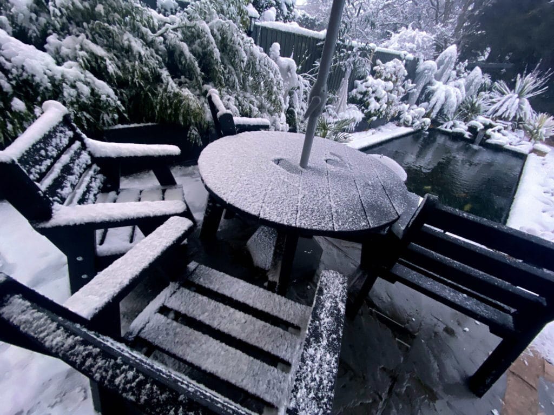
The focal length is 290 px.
<question>Would the garden furniture at column 298, row 191 make it through a 1.8 meters-wide passage? (yes/no)</question>
<answer>Yes.</answer>
<question>From where this photo was taken, how far away is the garden furniture at column 298, row 191?</question>
<answer>It's roughly 1.46 meters from the lens.</answer>
